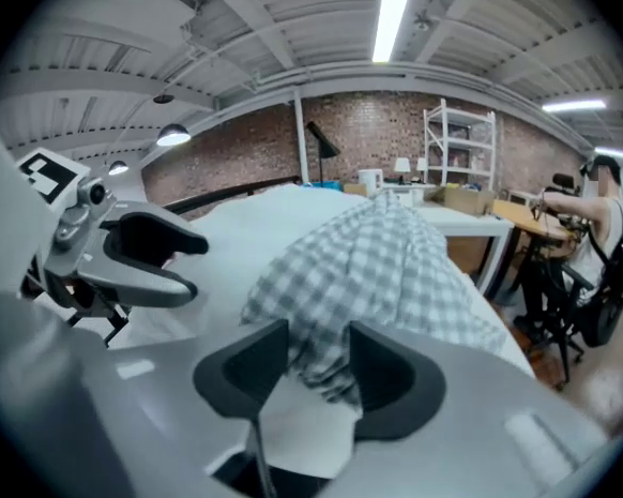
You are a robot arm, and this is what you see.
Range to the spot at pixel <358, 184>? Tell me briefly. 0.76 m, roughly.
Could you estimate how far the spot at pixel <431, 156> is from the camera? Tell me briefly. Around 2.12 m.
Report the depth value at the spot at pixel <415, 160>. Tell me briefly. Somewhere near 2.25 m.
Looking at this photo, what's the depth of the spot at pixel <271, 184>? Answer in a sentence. The depth is 1.92 m.
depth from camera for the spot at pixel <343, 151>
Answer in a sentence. I'd estimate 2.50 m.
